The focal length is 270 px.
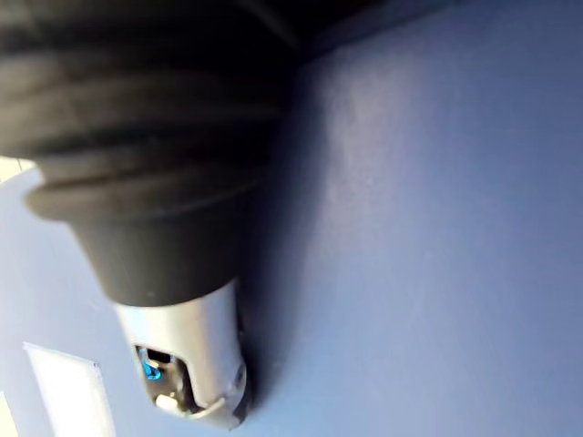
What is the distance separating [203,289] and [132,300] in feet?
0.082

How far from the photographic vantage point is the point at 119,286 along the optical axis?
0.309 feet

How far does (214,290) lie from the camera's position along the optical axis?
10.0cm

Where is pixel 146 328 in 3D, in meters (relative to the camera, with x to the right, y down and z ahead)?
(-0.050, 0.036, 0.100)

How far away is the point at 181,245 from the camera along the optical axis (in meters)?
0.093

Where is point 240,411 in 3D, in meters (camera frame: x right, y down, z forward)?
(-0.019, 0.081, 0.123)

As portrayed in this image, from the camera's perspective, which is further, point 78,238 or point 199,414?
point 199,414

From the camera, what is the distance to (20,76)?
10.5 cm

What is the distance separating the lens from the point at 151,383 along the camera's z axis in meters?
0.108

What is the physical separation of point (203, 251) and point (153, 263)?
17mm

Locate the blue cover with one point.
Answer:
[436, 228]

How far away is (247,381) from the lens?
0.543 feet

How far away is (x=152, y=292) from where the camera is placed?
9.5cm

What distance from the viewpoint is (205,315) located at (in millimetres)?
101

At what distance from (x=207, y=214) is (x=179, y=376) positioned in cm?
6.4
